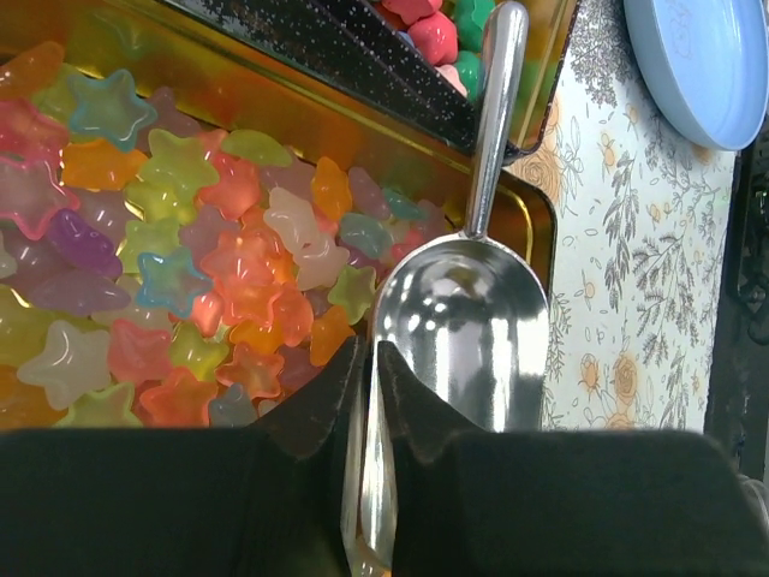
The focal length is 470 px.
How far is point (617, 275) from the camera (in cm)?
29.1
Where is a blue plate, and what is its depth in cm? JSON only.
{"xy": [701, 51], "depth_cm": 36.8}
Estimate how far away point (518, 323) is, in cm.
15.7
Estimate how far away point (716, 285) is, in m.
0.374
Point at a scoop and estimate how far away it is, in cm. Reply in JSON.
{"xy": [460, 307], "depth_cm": 15.9}
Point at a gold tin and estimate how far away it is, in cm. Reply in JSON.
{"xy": [225, 83], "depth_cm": 12.8}
